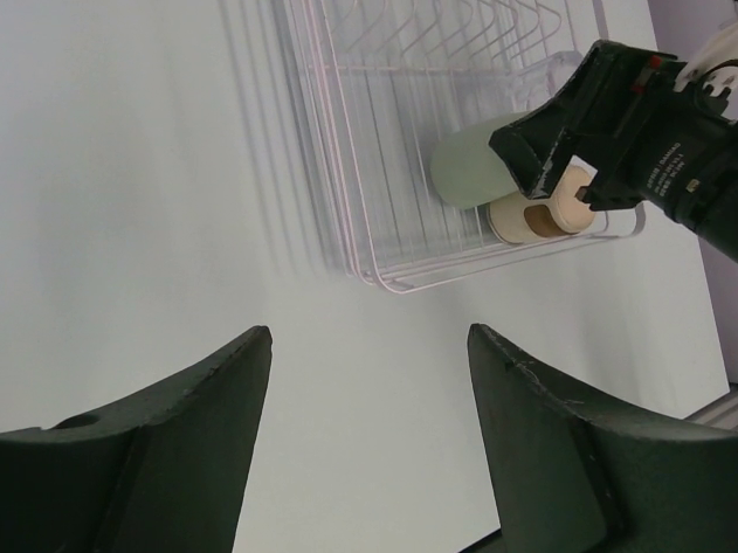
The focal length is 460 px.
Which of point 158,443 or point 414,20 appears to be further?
point 414,20

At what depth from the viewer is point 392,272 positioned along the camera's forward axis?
449 millimetres

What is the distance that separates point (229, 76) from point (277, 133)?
0.061 m

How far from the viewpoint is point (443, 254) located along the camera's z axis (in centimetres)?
47.7

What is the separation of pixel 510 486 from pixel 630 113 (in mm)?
246

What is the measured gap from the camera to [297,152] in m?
0.418

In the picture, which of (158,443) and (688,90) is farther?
(688,90)

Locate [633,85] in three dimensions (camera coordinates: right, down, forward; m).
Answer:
(0.151, -0.109, 0.258)

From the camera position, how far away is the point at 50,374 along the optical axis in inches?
12.85

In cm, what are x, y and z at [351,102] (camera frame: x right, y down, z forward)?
(-1.7, -16.9, 44.5)

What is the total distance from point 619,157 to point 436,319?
0.240 metres

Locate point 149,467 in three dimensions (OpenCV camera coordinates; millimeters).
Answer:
(-34, 29, 70)

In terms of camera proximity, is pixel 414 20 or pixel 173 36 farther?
pixel 414 20

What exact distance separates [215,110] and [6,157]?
0.153 metres

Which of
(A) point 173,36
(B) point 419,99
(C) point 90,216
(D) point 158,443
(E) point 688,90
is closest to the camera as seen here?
(D) point 158,443

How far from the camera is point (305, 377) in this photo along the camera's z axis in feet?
1.333

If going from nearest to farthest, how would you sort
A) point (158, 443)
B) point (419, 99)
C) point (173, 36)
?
point (158, 443)
point (173, 36)
point (419, 99)

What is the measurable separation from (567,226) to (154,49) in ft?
1.276

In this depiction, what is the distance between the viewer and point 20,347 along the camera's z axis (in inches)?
12.60

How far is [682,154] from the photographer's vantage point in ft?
0.812

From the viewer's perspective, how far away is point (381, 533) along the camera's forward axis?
42.7cm

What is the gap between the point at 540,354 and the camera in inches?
20.69

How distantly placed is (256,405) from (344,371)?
0.293 meters
